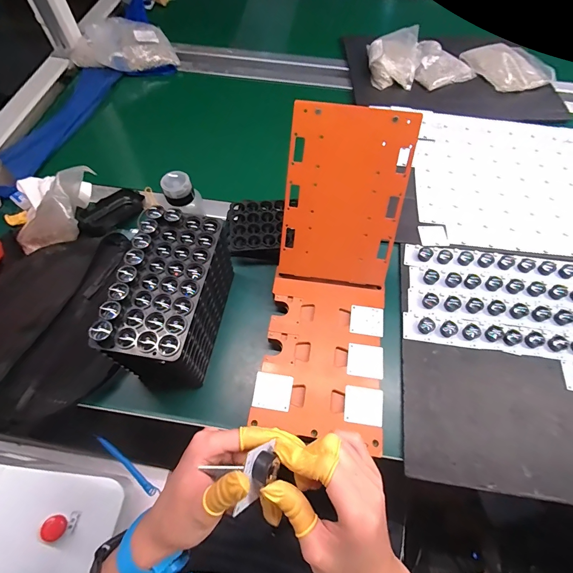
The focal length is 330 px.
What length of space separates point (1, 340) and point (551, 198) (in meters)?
0.943

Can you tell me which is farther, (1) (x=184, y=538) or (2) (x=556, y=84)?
(2) (x=556, y=84)

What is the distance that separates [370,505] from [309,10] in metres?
1.251

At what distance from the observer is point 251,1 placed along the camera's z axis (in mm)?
1002

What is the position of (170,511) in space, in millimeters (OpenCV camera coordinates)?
(-91, 178, 262)

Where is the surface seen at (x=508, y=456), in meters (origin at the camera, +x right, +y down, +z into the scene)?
(0.286, 0.220, 0.429)

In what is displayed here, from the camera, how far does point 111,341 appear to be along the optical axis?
1.158 feet

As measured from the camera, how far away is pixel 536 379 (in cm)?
47.9

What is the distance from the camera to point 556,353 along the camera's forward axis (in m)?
0.489

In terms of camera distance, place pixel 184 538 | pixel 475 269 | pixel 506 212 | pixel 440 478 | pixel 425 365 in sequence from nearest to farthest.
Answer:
1. pixel 184 538
2. pixel 440 478
3. pixel 425 365
4. pixel 475 269
5. pixel 506 212

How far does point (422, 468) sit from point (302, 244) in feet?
1.092

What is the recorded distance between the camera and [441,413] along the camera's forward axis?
45.0 cm

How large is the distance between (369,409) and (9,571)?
0.499 metres

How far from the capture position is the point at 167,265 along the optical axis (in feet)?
1.332

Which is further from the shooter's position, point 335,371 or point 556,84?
point 556,84

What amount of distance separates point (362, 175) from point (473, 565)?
94.0 cm

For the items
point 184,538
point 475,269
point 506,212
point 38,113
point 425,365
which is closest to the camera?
point 184,538

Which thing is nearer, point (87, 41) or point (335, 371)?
point (335, 371)

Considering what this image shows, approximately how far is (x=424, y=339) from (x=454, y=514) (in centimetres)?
62.6

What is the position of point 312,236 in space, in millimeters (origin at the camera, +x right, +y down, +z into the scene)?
(38, -72, 484)

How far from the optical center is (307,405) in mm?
430

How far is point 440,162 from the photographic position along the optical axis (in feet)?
2.221

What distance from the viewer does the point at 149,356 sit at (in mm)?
353
